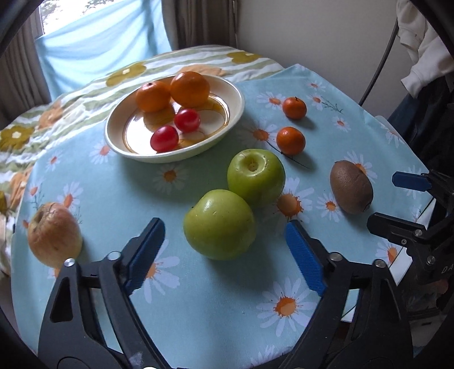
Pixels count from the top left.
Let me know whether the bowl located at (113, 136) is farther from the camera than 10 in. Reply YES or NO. NO
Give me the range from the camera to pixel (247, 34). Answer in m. 1.016 m
